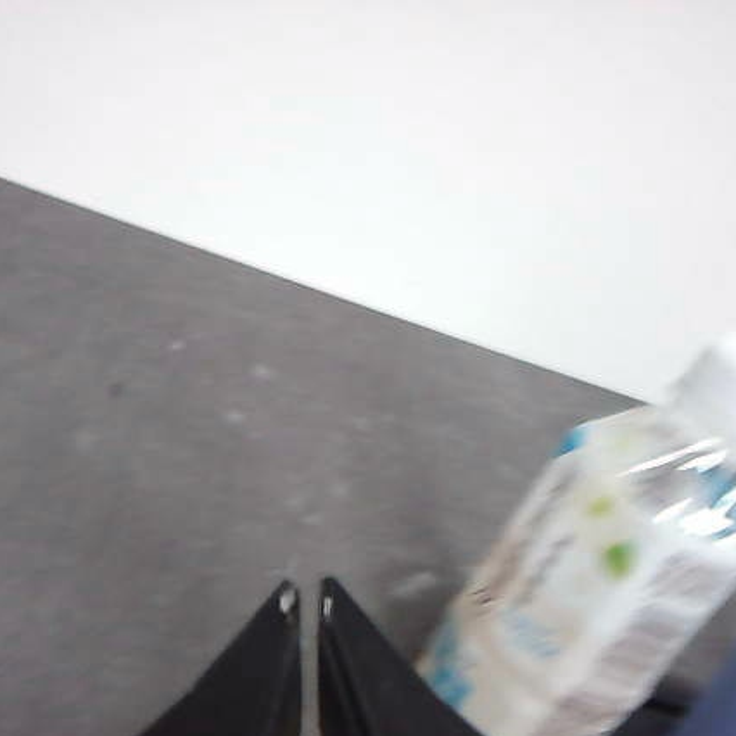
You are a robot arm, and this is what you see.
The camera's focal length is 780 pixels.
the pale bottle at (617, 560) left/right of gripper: right
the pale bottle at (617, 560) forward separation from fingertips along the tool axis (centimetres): 9
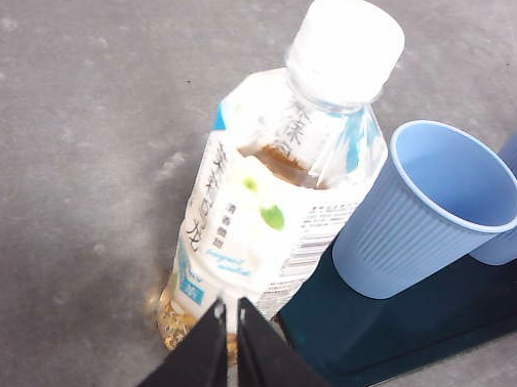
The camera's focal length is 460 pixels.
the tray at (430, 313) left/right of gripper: right
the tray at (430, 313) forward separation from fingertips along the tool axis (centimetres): 18
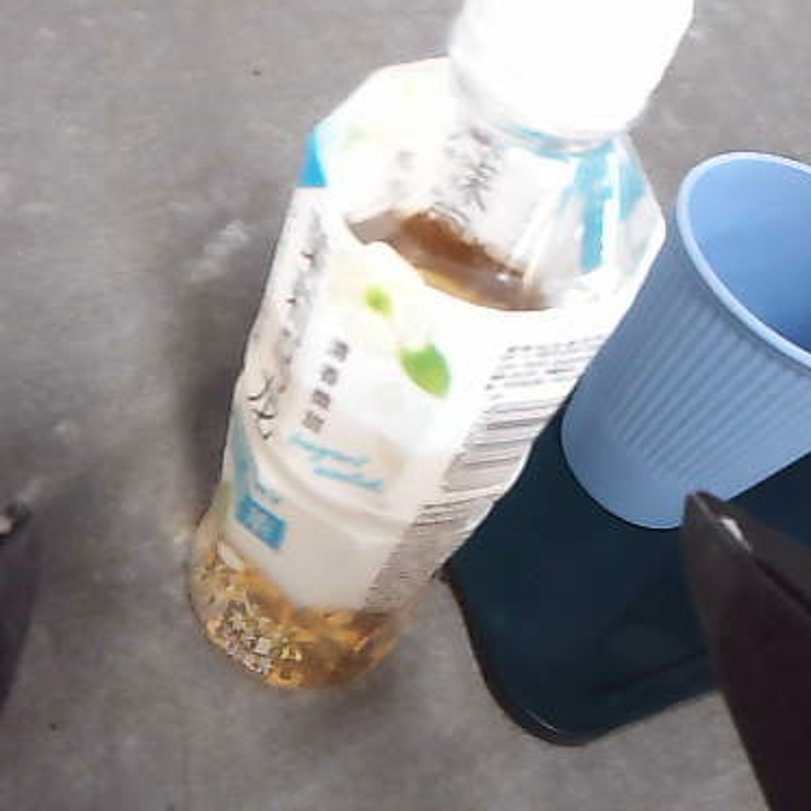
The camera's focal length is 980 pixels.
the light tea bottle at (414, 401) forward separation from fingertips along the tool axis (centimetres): 5
